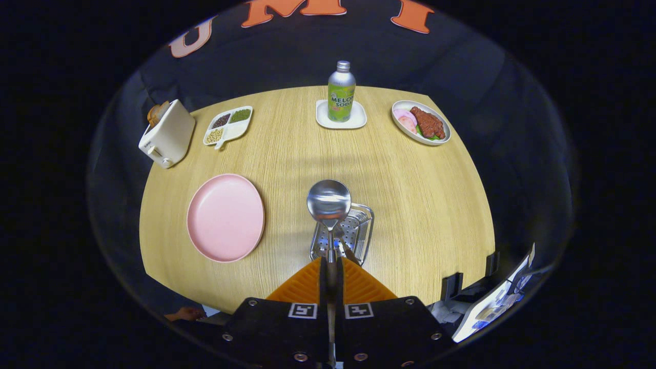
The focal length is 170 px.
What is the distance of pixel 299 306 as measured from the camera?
0.063m

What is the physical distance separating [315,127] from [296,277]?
40.5cm

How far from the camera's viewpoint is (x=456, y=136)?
42.2cm

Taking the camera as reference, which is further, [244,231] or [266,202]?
[266,202]

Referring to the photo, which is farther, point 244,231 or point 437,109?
point 437,109

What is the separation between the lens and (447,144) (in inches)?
15.88

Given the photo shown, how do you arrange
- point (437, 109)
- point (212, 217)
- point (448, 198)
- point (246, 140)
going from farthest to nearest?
point (437, 109), point (246, 140), point (448, 198), point (212, 217)

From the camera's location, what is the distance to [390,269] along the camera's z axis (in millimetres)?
273

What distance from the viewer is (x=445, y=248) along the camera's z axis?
284 mm

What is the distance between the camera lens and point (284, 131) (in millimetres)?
406

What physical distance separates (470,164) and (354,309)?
0.543 metres

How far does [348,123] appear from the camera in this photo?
0.414 meters

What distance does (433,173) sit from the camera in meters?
0.358

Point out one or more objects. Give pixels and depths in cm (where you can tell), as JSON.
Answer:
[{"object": "spoon", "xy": [328, 201], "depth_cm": 16.1}, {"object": "pink plate", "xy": [225, 217], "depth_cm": 29.9}, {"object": "toaster", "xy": [168, 134]}, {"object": "white coaster", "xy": [359, 119], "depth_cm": 42.2}, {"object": "wire holder", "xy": [353, 233]}, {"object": "bottle", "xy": [341, 91], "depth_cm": 30.4}]

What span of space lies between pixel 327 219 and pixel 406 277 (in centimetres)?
24.8

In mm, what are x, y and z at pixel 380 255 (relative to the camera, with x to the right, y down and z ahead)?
(91, 138, 284)

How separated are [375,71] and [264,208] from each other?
2.239 feet

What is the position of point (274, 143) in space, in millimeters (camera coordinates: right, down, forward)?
(-143, -136, 388)
